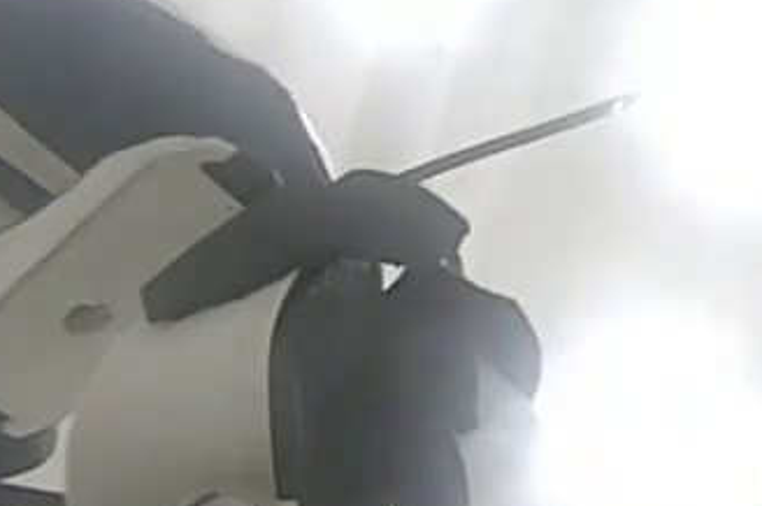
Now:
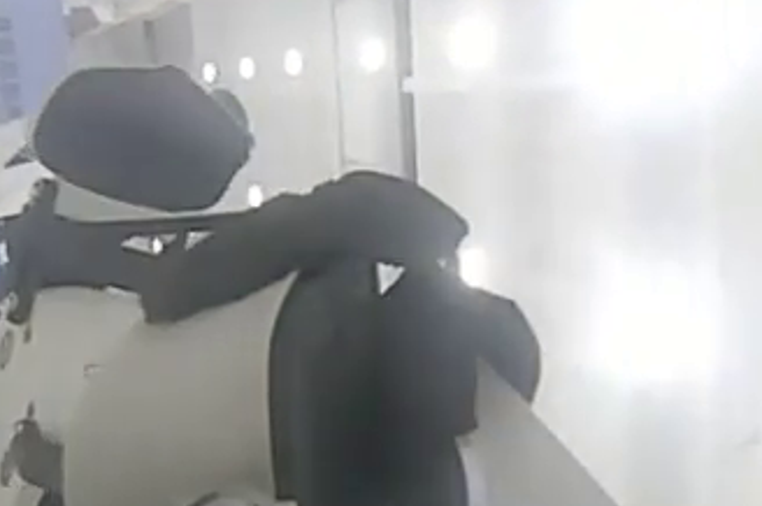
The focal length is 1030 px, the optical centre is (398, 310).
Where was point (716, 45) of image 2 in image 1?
[469, 10]
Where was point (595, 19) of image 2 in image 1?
out of view
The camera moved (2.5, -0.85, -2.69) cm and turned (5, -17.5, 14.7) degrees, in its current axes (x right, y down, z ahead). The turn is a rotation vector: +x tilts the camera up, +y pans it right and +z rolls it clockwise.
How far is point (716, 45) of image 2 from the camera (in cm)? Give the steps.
In image 1: (469, 10)
Lens distortion: small
Corrected for the turn = (469, 10) rotated by (-5, 17.5, -14.7) degrees = (721, 41)
Parallax in x = 721 - 716 = 5 px, too small to triangulate
Depth by eye ≈ 513.2 cm
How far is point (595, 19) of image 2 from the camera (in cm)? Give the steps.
In image 1: out of view, so can't triangulate
Depth by eye ≈ 584.8 cm
